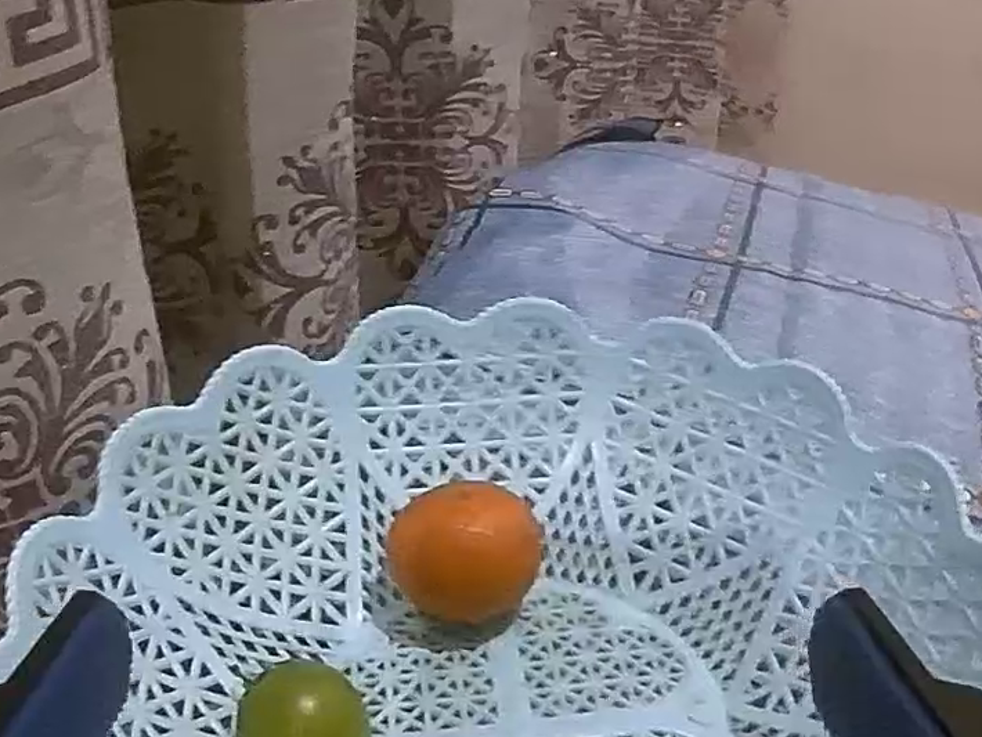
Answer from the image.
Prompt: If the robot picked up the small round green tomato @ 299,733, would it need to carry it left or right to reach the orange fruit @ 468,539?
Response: right

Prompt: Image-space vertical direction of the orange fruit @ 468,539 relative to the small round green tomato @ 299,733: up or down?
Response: up

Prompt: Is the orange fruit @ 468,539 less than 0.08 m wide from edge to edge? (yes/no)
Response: yes

